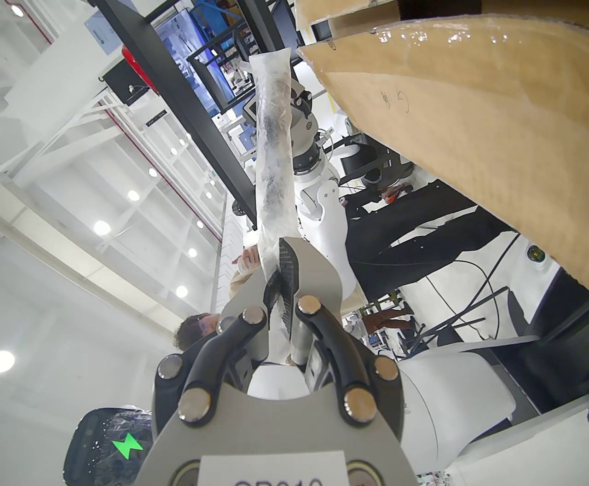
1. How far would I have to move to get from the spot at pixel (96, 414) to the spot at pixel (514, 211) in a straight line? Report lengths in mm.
approximately 668 mm
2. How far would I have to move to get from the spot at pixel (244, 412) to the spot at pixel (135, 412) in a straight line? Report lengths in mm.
approximately 543 mm
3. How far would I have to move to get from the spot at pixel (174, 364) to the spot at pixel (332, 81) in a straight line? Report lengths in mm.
approximately 279 mm
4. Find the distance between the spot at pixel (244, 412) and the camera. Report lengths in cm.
approximately 6.2 cm
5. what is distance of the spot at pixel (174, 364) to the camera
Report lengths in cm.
approximately 7.3 cm
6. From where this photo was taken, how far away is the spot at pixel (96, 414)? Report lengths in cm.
approximately 40.3 cm
